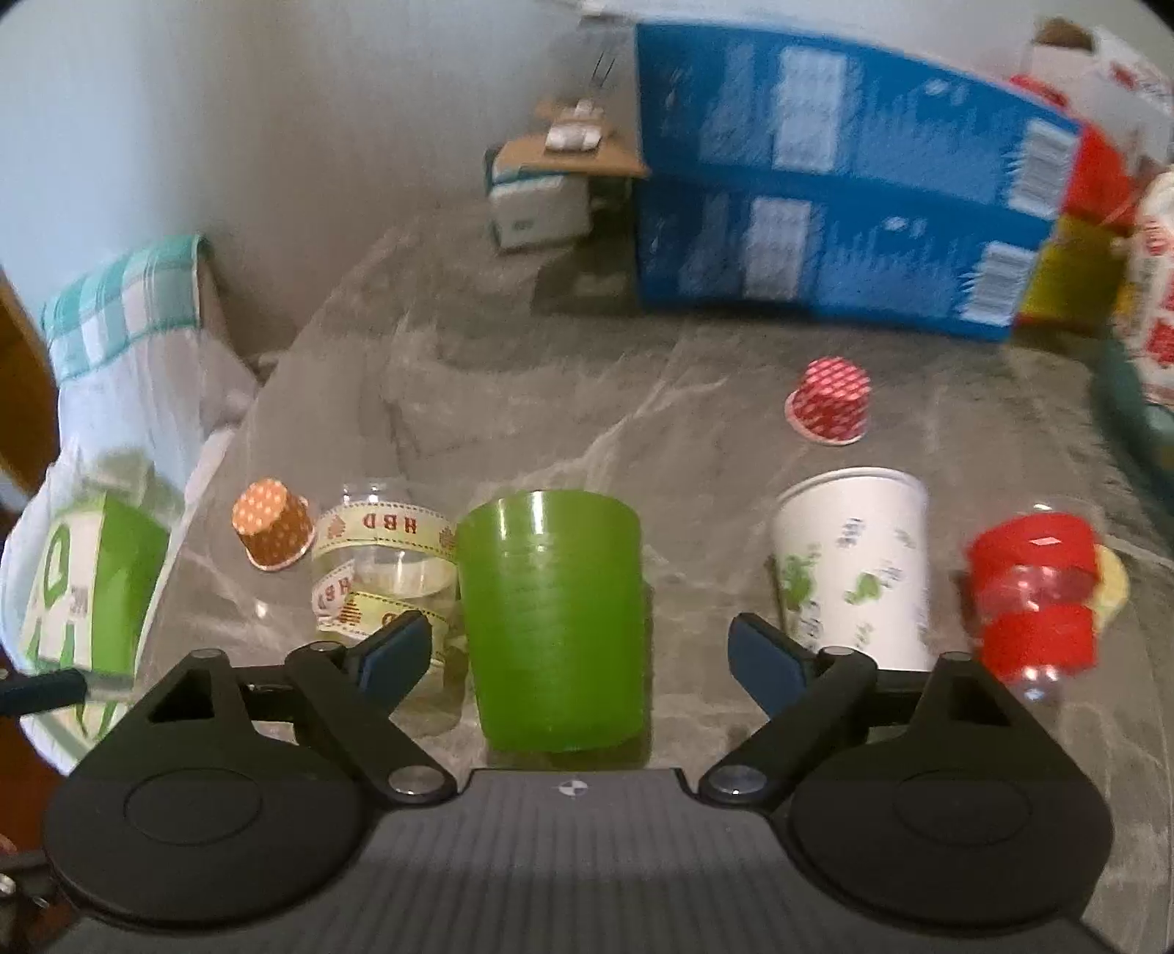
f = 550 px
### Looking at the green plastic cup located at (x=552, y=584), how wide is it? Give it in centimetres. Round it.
The green plastic cup located at (x=552, y=584): about 6 centimetres.

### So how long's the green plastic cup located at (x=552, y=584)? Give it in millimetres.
It's 88 millimetres long.

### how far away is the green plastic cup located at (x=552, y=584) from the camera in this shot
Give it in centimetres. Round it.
Depth: 18 centimetres.

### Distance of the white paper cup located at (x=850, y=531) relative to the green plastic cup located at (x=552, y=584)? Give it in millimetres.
roughly 108 millimetres

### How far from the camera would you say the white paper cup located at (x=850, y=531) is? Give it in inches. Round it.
7 inches, roughly.

